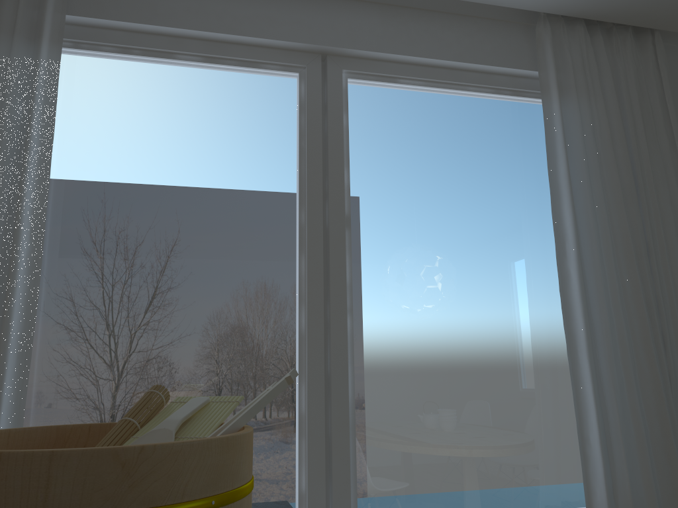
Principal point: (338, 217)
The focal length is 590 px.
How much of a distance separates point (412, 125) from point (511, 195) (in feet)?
1.73

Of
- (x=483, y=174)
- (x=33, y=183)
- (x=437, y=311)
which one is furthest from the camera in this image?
(x=483, y=174)

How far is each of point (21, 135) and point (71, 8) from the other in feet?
1.76

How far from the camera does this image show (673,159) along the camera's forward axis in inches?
103

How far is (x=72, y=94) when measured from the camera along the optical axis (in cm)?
220

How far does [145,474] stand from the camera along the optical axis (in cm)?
57

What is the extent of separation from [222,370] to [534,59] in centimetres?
190

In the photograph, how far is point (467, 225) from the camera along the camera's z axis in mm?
2460

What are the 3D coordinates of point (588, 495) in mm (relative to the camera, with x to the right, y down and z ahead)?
(908, 1014, 2129)

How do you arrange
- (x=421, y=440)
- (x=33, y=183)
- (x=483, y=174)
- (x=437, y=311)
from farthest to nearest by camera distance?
(x=483, y=174)
(x=437, y=311)
(x=421, y=440)
(x=33, y=183)

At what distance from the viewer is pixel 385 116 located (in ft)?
8.21

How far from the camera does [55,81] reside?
2.08 meters

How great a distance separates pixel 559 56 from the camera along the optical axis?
8.72 ft

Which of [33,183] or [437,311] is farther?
[437,311]

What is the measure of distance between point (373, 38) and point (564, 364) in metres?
1.57

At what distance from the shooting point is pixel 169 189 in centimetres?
220

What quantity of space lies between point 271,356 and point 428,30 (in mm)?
1525

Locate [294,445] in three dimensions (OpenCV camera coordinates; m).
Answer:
(-0.16, 0.81, 2.07)

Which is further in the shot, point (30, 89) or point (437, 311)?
point (437, 311)

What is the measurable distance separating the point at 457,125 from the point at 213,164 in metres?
1.07

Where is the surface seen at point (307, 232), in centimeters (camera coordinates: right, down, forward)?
(-12, 6, 225)

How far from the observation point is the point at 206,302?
6.95ft

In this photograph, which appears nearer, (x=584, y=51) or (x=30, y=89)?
(x=30, y=89)
